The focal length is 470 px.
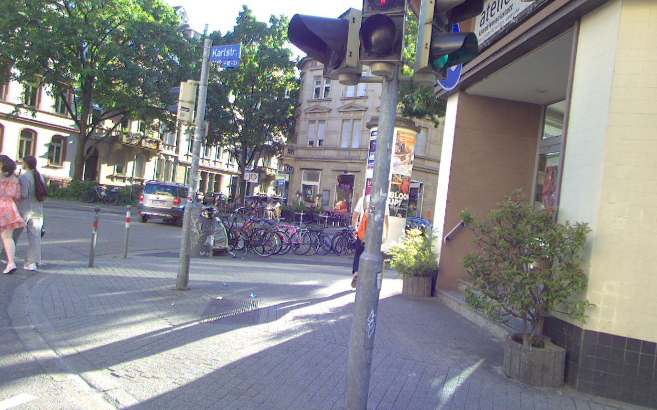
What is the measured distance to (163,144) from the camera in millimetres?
47083

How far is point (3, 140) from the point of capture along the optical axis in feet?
107

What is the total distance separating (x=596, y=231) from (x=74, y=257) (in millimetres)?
9014

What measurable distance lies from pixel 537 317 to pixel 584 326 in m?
0.46

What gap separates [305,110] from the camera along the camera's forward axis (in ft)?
124

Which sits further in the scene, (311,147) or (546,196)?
(311,147)

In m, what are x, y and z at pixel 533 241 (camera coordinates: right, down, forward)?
(1.76, 0.30, 4.05)

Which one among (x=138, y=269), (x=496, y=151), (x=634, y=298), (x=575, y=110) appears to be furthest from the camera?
(x=138, y=269)

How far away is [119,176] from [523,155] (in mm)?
41048

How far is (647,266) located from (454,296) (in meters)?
3.32

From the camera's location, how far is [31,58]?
21547mm

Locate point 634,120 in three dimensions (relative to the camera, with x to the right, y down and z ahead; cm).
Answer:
(251, -67, 388)

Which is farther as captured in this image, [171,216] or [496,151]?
[171,216]

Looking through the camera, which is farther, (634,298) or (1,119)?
(1,119)

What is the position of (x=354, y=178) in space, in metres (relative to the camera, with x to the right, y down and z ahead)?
(1.85, -1.86, 34.01)

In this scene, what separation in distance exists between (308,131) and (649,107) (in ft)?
113

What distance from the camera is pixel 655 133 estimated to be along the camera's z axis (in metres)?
3.79

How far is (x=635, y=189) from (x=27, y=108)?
39265 mm

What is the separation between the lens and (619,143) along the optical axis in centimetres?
390

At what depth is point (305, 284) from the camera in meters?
8.11

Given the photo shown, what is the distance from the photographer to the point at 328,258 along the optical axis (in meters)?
14.0

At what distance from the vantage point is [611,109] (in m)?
3.92

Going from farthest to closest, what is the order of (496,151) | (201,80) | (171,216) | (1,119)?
(1,119)
(171,216)
(496,151)
(201,80)
